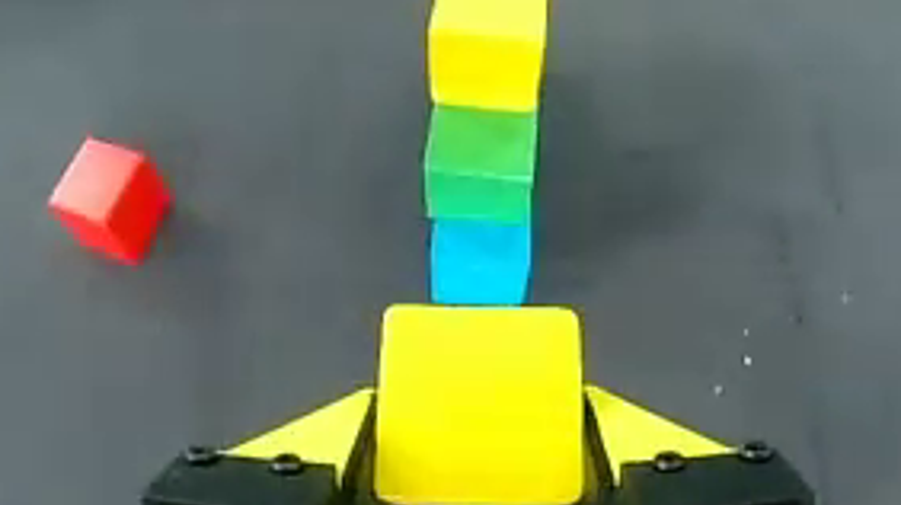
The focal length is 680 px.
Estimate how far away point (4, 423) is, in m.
0.178
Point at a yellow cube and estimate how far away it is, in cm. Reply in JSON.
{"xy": [477, 385], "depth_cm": 9.8}
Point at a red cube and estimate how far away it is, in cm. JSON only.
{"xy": [110, 199], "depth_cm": 20.1}
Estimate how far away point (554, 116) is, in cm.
26.7
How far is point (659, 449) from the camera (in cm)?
8.5
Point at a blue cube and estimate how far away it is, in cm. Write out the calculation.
Pixel: (477, 257)
Edge pixels: (432, 263), (528, 263)
Apparent span = 528 - 432 = 96 px
Real span ≈ 3.0 cm
Depth = focal length × real span / apparent span = 680 × 3.0 / 96 = 21.2 cm
